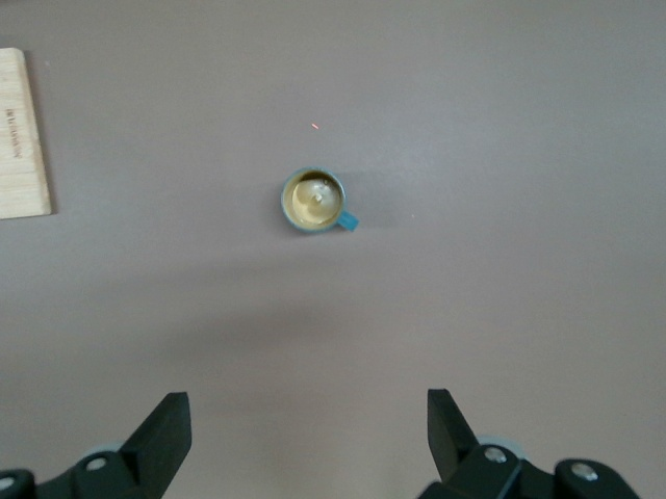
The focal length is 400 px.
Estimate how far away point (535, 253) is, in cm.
61.0
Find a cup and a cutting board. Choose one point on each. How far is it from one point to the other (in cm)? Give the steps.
Cup: at (313, 192), depth ≈ 60.5 cm
Cutting board: at (24, 189), depth ≈ 59.8 cm
Difference in the image plane ≈ 43.4 cm
Depth difference = 60.5 − 59.8 = 0.7 cm
Distance = √(difference in the image plane² + depth difference²) = √(43.4² + 0.7²) = 43.4 cm
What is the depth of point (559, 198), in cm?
60.0
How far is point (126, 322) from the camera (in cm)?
63.4
